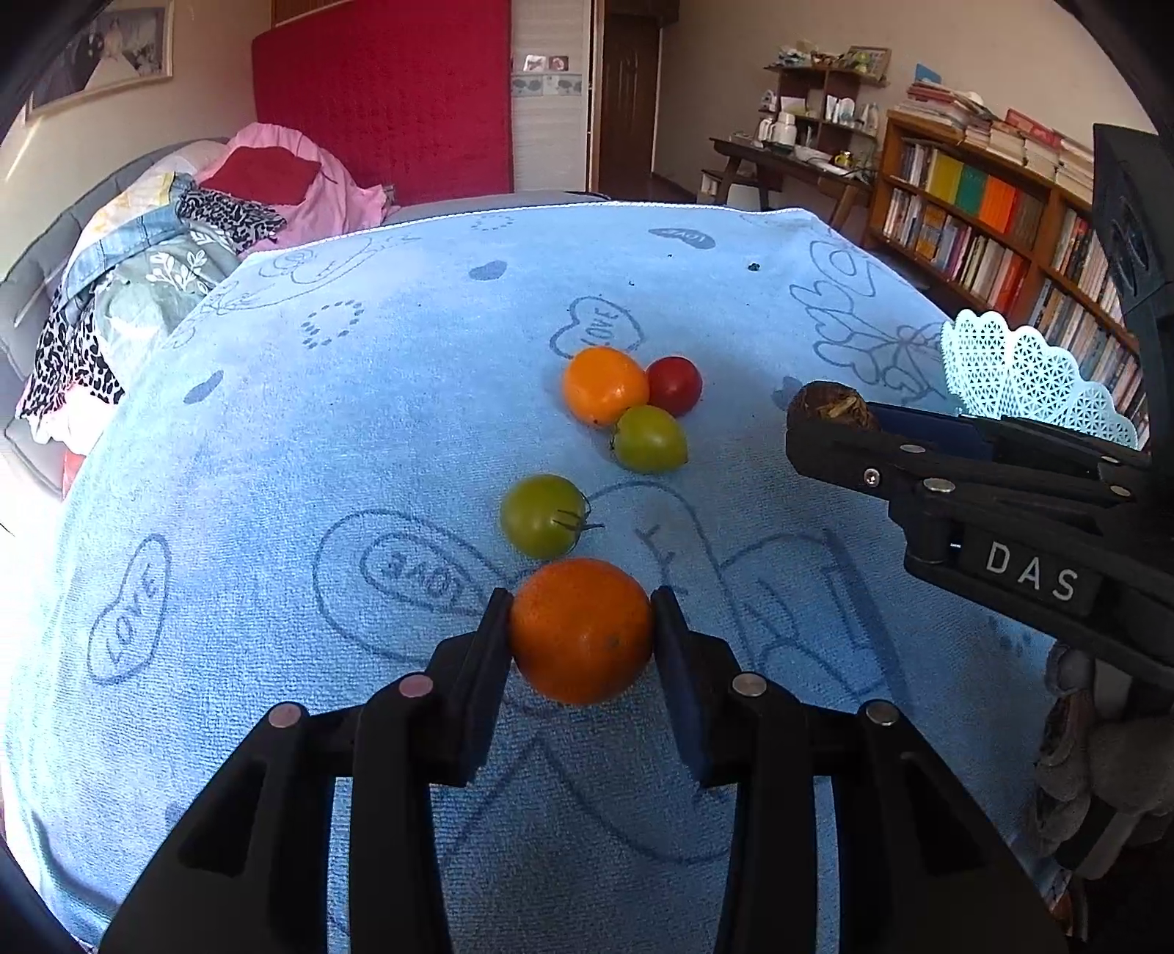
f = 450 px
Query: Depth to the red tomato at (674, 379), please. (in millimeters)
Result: 204
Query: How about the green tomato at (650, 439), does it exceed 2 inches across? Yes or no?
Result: No
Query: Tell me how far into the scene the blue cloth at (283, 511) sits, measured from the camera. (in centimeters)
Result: 16.4
